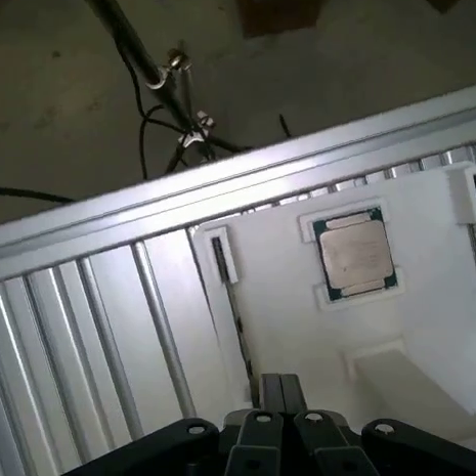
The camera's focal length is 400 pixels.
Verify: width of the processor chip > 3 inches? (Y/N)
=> N
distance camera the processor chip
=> about 10 inches
